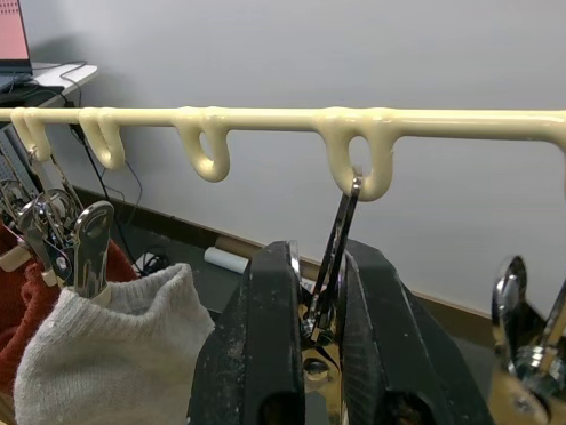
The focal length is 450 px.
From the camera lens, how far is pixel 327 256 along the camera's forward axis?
96 mm

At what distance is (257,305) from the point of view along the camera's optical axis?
0.073 m

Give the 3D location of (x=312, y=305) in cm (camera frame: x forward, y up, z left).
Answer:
(9.4, -2.0, -0.6)

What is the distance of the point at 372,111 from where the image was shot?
94mm

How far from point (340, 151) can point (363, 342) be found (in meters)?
0.043

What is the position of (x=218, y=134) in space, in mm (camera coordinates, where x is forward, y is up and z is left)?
(112, 20, 16)

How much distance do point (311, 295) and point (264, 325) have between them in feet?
0.095

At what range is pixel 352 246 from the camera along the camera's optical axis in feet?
0.294

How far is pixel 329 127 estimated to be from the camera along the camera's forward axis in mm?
97

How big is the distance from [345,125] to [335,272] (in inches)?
1.23

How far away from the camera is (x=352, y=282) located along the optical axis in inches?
3.25

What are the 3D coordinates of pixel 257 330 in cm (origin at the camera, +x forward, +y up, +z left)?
(6.8, -1.8, 0.4)

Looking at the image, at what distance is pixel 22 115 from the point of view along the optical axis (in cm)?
15.5

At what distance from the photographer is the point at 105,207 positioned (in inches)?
6.49

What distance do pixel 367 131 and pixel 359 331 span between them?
4.2 centimetres

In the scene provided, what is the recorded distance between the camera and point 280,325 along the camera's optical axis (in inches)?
2.71
